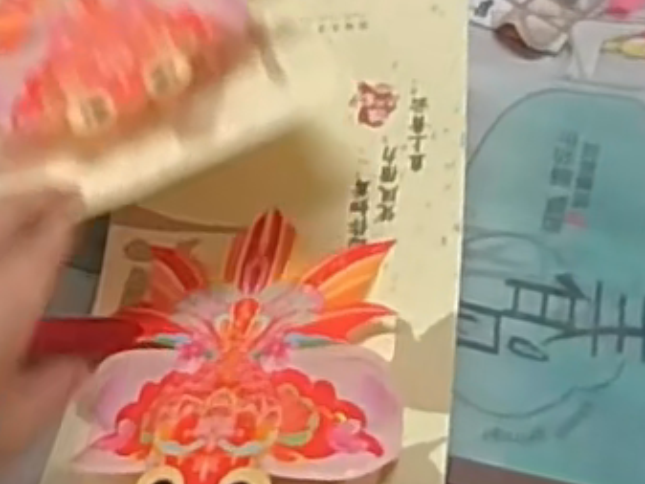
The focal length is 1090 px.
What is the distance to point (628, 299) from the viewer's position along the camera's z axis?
55.6 cm

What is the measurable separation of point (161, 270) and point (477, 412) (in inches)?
6.20

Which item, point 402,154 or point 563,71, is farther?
point 563,71

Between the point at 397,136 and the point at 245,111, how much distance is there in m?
0.10

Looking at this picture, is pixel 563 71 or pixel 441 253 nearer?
pixel 441 253

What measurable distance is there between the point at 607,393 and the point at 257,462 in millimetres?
185

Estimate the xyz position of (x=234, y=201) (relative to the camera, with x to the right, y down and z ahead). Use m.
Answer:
(-0.044, -0.020, 0.533)

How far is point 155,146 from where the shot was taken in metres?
0.45

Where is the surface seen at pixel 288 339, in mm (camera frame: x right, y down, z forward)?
(-15, 41, 459)

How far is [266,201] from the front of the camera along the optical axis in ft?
1.73

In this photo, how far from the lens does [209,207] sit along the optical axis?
1.756 feet

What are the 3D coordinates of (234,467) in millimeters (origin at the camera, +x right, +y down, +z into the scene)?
(-34, 87, 420)

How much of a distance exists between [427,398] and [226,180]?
16.0cm

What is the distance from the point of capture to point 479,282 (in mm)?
558

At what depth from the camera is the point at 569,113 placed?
59.7 cm

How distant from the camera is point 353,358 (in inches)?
17.50

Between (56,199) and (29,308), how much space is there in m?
0.05

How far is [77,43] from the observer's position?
485 mm

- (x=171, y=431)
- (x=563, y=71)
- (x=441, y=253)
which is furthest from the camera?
(x=563, y=71)

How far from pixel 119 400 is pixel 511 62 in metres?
0.33

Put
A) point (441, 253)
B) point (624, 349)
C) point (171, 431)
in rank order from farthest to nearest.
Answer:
point (624, 349), point (441, 253), point (171, 431)

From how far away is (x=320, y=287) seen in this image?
0.48 m
